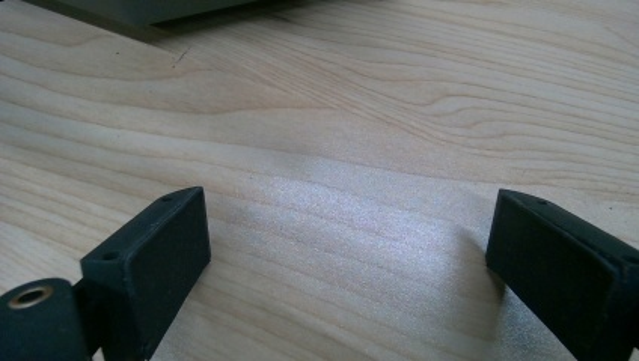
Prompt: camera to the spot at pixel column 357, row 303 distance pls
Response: The camera is 9 cm from the spot at pixel column 357, row 303.

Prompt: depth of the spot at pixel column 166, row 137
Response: I'd estimate 11 cm.

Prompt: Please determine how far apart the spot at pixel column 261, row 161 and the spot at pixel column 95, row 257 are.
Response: ~6 cm

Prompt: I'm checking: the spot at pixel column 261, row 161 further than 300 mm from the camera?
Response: no

